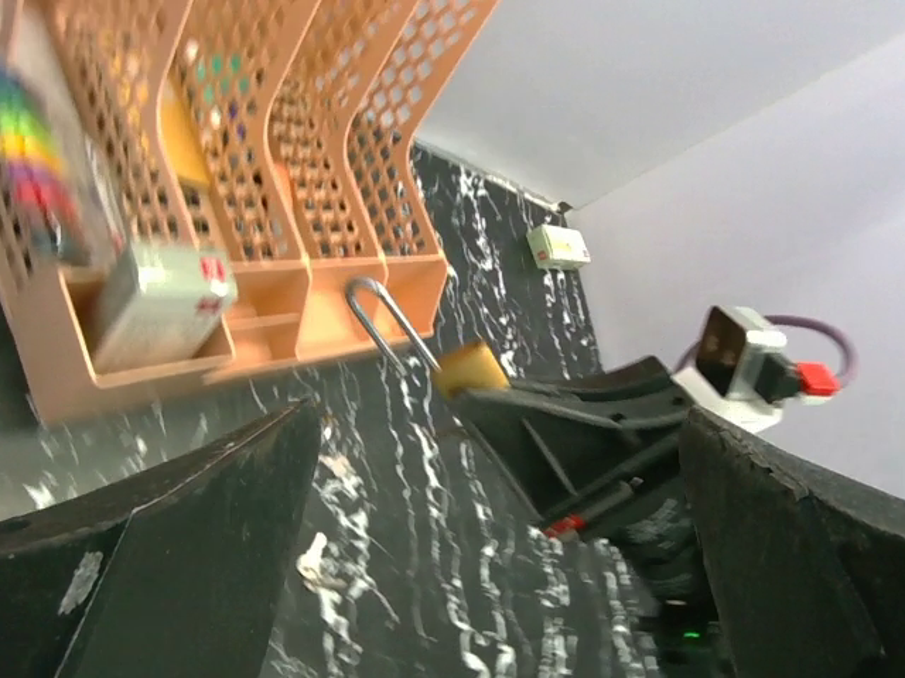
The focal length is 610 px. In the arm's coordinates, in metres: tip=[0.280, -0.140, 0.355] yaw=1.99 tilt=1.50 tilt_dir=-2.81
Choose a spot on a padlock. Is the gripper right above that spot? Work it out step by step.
Padlock: pixel (467, 367)
Going straight down, the gripper lands at: (38, 596)
Gap right in the image ≈ 0.068 m
Gap up in the image ≈ 0.076 m
Image right, in the arm's axes = (cos(yaw), sin(yaw)) = (cos(1.99), sin(1.99)) = (-0.407, 0.913)
Image up, in the arm's axes = (-sin(yaw), cos(yaw)) = (-0.913, -0.407)
Move = gap right * image right + gap up * image up = 0.068 * (-0.407, 0.913) + 0.076 * (-0.913, -0.407) = (-0.097, 0.031) m
New position = tip + move = (0.280, -0.140) + (-0.097, 0.031) = (0.183, -0.109) m
Length of the move = sqrt((-0.097)^2 + 0.031^2) = 0.102 m
Lined up (within 0.02 m)? 0.102 >= 0.02, so no
